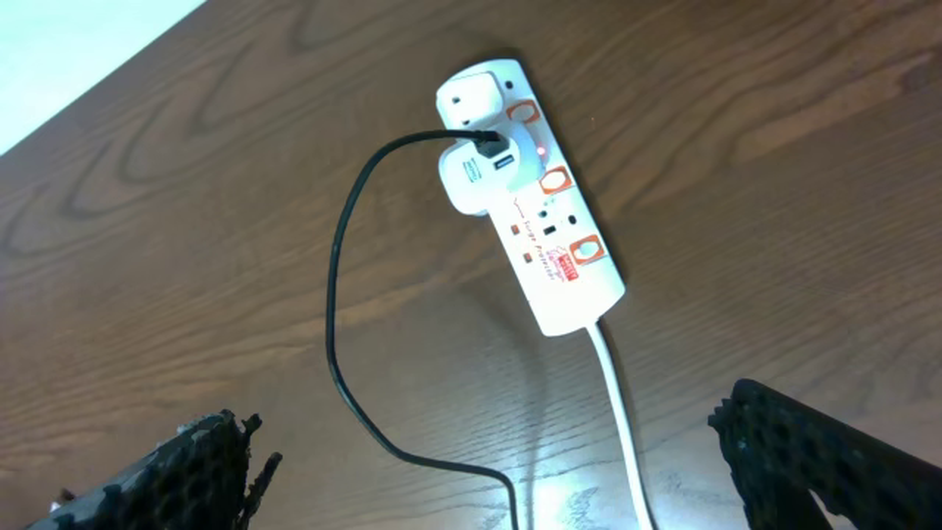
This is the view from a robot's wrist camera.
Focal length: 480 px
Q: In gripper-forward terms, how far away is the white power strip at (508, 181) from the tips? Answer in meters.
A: 0.239 m
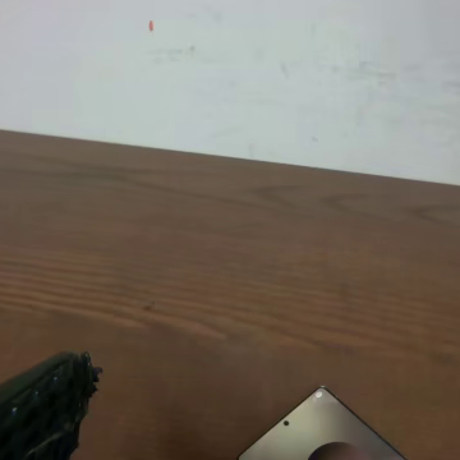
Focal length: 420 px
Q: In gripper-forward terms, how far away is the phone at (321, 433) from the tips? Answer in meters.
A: 0.099 m
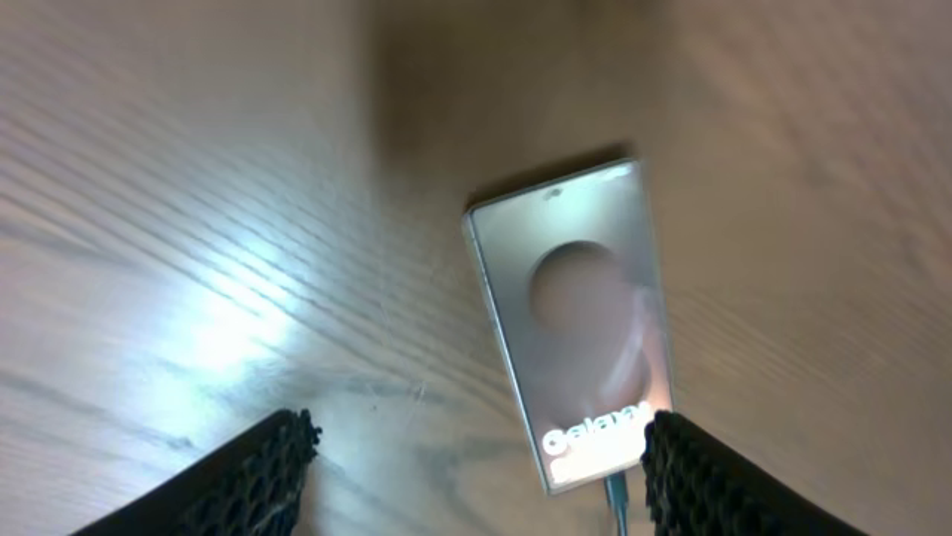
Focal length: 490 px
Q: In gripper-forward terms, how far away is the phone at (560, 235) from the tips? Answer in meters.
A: 0.122 m
